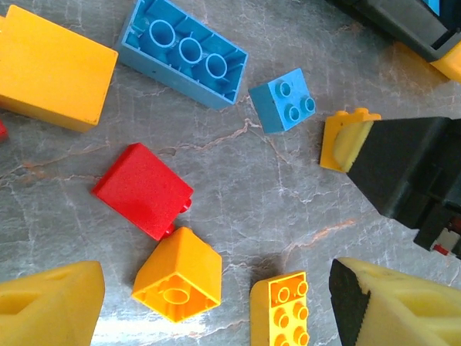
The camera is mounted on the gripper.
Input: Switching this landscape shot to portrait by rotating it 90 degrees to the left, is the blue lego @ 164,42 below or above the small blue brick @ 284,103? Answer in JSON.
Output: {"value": "below"}
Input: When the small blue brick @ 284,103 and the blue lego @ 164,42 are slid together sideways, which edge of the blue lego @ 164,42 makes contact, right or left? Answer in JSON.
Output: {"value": "right"}
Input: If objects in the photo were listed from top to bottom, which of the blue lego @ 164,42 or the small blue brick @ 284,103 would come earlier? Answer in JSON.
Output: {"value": "the blue lego"}
